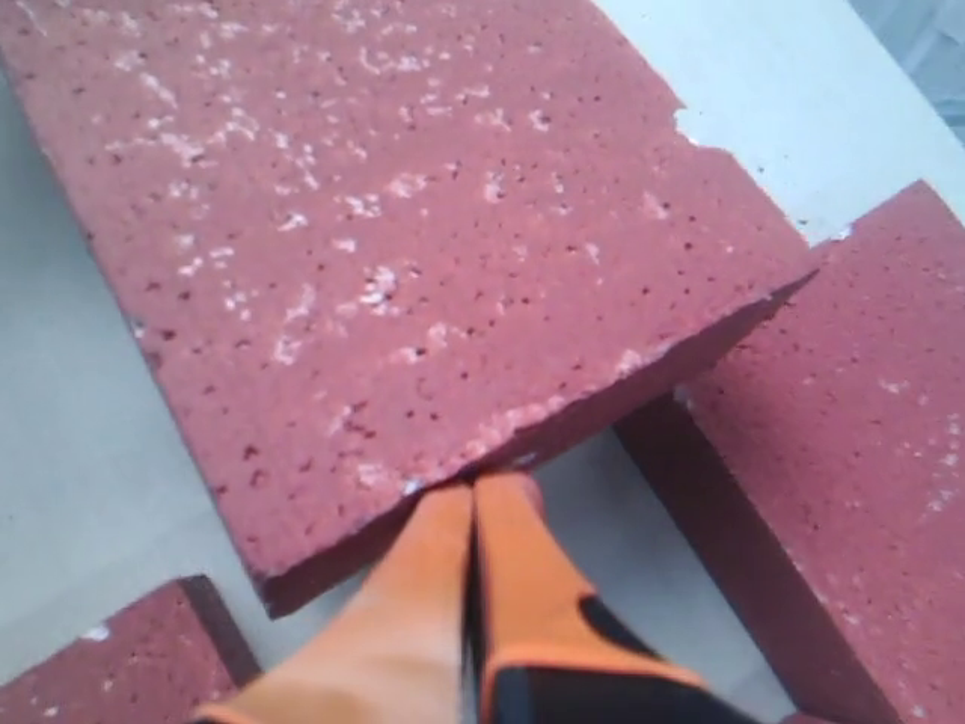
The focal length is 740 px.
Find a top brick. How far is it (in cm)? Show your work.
Pixel: (394, 233)
Opposite edges: (129, 314), (644, 63)
Size in the image = √((644 − 129)² + (314 − 63)²) = 573 px
True size ≈ 10.3 cm
Distance = focal length × true size ÷ size in the image = 740 × 10.3 ÷ 573 = 13.3 cm
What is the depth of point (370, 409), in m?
0.11
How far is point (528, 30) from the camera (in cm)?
14.5
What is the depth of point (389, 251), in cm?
12.1
